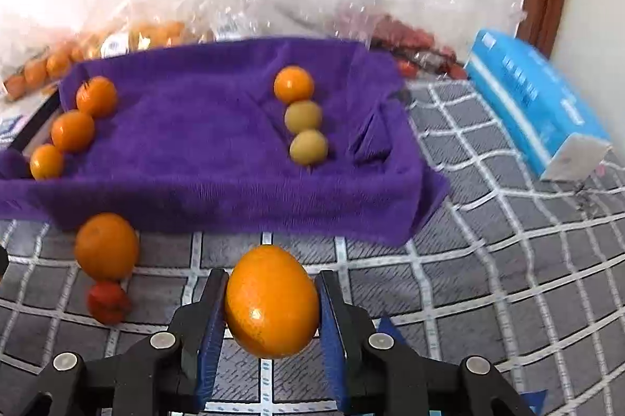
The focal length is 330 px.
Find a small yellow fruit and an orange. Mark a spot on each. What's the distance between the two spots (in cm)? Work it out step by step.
Small yellow fruit: pixel (302, 116), depth: about 23.4 cm
Orange: pixel (270, 298), depth: about 9.8 cm
Gap across the image: about 9.3 cm
Depth gap = 23.4 - 9.8 = 13.6 cm
Distance = sqrt(gap across the image^2 + depth gap^2) = sqrt(9.3^2 + 13.6^2) = 16.5 cm
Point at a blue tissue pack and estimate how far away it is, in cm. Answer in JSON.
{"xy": [547, 123], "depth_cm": 18.2}
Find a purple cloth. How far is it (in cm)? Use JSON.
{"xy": [190, 152], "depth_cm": 24.3}
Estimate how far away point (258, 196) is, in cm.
17.3
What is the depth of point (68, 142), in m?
0.239
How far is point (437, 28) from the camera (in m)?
0.340
